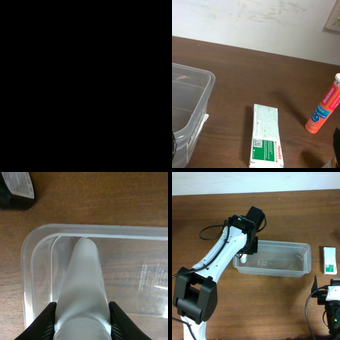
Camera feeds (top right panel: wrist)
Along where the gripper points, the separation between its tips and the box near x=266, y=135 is 124 millimetres.
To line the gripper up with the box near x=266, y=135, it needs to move 30 millimetres right.
